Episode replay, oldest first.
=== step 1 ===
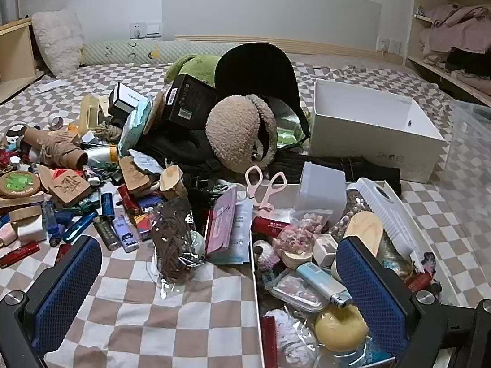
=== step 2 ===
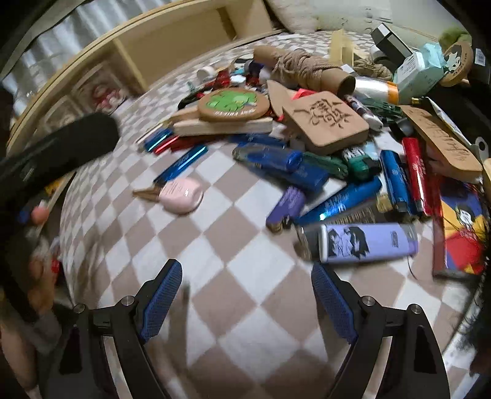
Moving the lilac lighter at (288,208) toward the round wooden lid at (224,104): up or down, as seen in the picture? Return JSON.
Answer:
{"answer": "up"}
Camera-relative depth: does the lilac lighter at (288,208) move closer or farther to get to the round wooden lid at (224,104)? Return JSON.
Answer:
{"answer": "farther"}
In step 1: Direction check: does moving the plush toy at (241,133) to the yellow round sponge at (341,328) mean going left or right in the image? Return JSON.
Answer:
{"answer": "right"}
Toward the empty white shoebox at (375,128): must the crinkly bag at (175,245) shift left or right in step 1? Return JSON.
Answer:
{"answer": "right"}
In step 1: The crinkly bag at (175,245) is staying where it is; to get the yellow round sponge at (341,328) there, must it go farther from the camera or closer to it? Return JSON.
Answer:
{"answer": "farther"}
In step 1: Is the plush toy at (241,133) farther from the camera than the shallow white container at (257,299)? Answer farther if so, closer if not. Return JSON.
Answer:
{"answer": "farther"}
